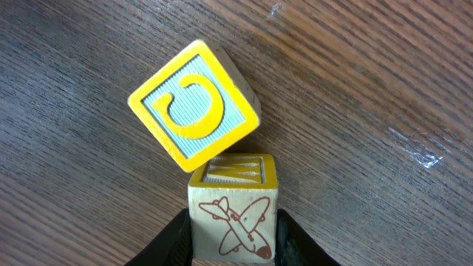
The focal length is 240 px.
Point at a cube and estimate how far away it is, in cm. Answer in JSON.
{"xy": [232, 191], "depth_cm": 7.7}
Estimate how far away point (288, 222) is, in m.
0.079
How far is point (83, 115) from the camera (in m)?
0.107
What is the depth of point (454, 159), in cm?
9.6
